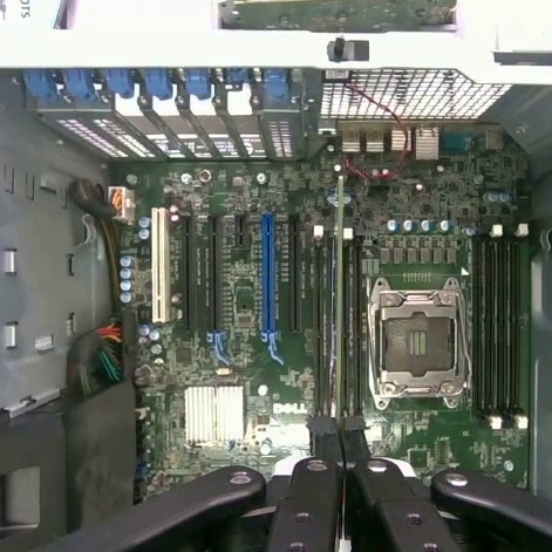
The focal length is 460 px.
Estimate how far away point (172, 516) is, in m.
0.085
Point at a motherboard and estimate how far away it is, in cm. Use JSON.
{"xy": [297, 292], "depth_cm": 35.5}
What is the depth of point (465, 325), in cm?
36.4
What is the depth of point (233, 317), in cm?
36.0
